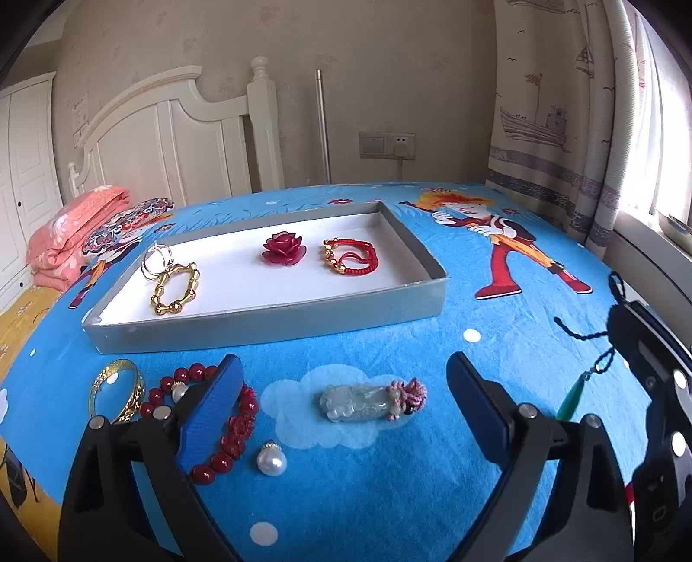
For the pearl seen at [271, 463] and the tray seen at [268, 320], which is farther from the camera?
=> the tray
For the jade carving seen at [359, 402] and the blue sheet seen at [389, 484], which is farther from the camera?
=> the jade carving
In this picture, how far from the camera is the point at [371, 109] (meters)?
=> 0.701 m
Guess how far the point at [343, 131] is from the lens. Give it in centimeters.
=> 75.1 cm
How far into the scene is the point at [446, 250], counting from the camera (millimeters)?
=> 267 mm
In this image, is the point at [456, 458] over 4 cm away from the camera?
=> yep
